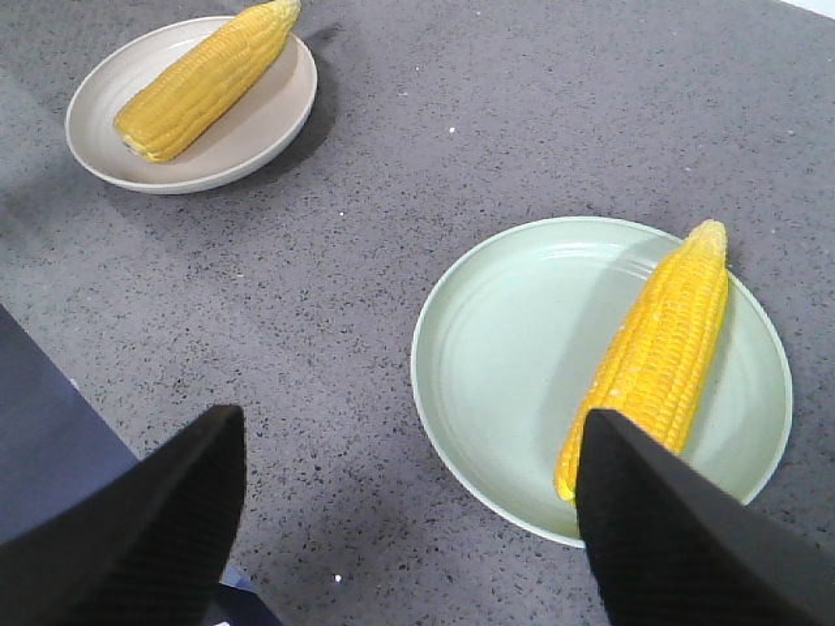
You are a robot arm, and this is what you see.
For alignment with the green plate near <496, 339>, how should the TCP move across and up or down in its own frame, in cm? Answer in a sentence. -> The in-plane displacement from the gripper axis to the green plate near <496, 339> amounts to 4.9 cm right and 8.9 cm down.
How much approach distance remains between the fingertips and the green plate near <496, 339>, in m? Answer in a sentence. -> The approach depth from the fingertips to the green plate near <496, 339> is about 0.238 m.
